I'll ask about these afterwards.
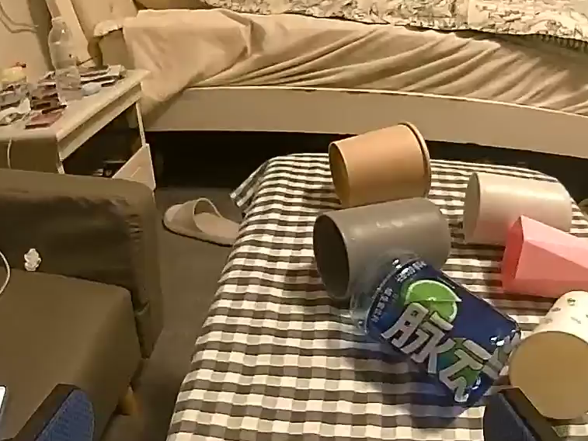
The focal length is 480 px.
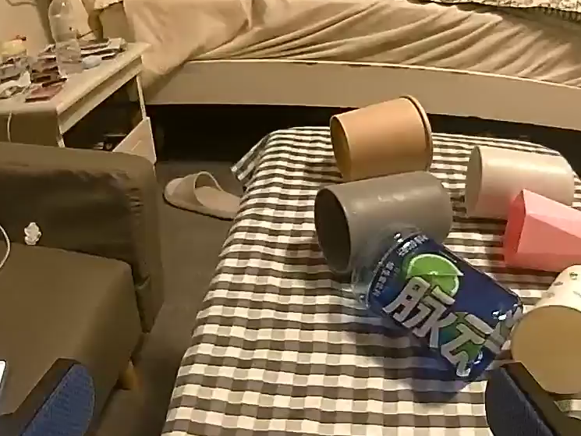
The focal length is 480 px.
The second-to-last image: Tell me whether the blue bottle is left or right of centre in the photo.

Right.

